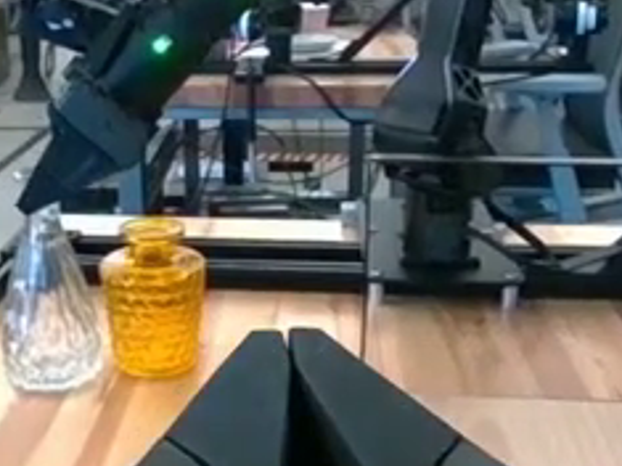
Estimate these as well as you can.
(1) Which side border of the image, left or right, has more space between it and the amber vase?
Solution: Right
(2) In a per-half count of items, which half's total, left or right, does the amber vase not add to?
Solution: Right
